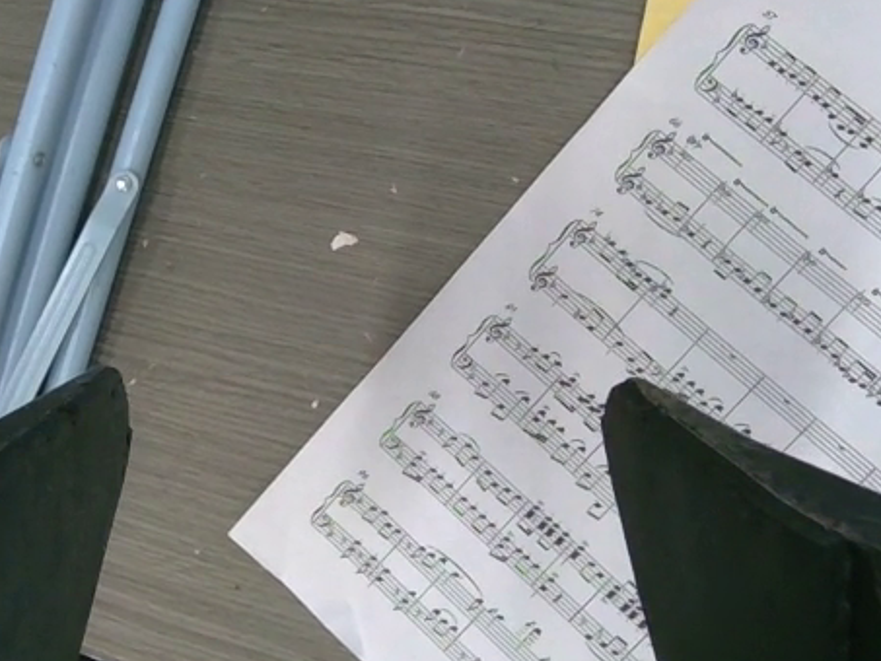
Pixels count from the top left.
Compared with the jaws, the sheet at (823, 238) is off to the right.
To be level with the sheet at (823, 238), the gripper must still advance 4.3 inches.
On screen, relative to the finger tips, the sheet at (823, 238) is higher.
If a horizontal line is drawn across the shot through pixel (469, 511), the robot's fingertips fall above it.
